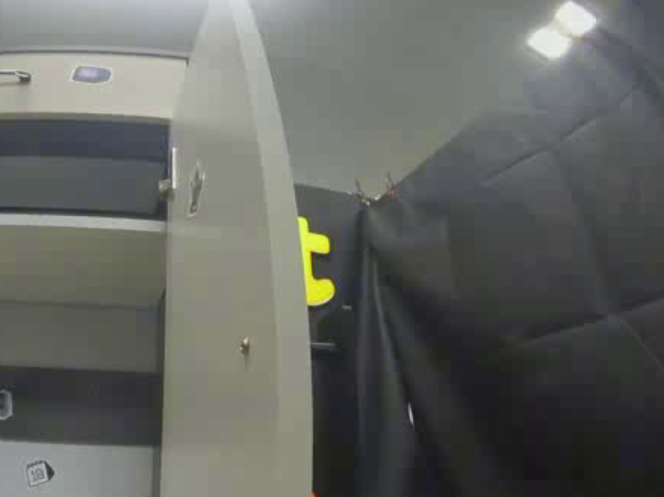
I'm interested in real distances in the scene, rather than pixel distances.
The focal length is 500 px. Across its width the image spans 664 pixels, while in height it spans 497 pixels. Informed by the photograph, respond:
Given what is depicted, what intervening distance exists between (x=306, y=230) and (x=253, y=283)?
1.157 m

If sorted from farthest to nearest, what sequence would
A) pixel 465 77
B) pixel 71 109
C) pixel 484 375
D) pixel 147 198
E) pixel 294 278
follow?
pixel 465 77 → pixel 484 375 → pixel 147 198 → pixel 71 109 → pixel 294 278

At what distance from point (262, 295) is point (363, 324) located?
1096 mm

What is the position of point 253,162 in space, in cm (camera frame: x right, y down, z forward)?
(-3.6, -4.9, 23.9)

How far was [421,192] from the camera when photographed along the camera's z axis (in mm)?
1318

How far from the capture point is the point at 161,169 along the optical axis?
0.637 m

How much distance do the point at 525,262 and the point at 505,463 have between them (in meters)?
0.434

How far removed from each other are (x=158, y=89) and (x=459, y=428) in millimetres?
908

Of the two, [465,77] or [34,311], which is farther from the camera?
[465,77]

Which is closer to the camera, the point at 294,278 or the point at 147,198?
the point at 294,278

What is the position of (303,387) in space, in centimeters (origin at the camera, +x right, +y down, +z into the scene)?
(-1.0, 5.8, 17.4)

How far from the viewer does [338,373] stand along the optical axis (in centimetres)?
116.7

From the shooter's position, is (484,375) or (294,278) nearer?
(294,278)

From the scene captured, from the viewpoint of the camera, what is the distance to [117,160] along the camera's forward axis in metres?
0.602

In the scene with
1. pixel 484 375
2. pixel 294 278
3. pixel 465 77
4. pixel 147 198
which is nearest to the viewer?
pixel 294 278

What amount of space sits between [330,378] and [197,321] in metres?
0.904

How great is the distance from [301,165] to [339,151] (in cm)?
16.9

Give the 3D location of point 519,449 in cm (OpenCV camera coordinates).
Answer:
(39.4, 38.3, 81.4)

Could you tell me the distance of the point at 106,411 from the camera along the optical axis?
1.887 feet

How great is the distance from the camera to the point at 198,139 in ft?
1.216

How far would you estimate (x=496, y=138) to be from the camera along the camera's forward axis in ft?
3.623

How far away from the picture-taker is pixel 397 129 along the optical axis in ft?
5.279

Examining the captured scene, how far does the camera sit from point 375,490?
3.349ft
